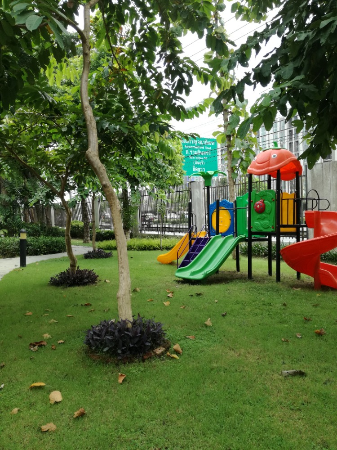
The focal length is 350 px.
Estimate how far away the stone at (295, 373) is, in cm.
320.0
